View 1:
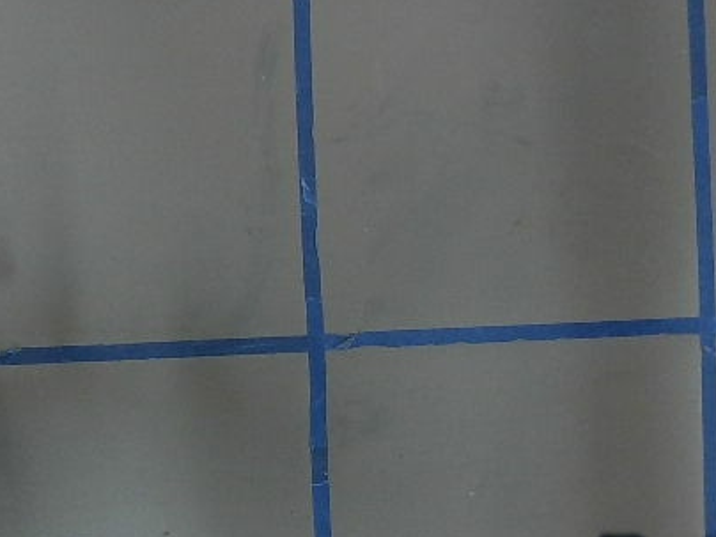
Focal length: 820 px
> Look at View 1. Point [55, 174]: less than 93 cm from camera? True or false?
true
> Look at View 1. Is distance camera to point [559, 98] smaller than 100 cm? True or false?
true
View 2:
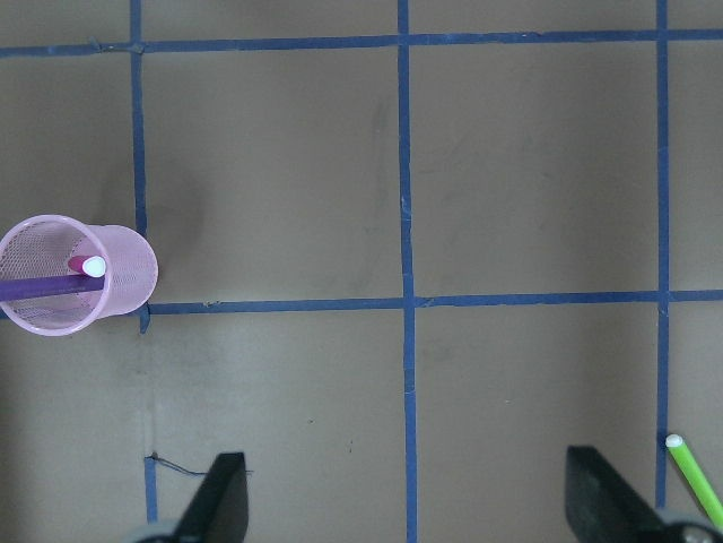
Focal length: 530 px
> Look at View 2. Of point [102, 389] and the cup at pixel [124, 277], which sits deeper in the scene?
point [102, 389]
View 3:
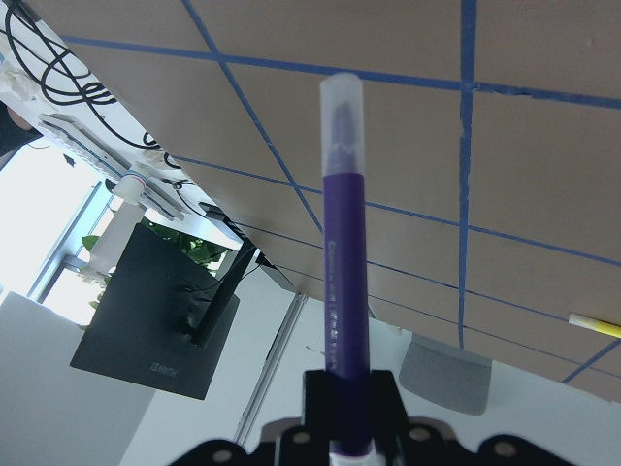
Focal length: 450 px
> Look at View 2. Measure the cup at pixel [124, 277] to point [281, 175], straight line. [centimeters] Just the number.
16.1
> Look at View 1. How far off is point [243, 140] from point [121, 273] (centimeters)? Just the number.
10.7
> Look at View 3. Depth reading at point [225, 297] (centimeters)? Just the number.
113.1
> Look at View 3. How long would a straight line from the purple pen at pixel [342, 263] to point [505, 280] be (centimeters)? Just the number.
56.3
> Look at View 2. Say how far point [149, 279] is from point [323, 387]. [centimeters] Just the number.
18.4
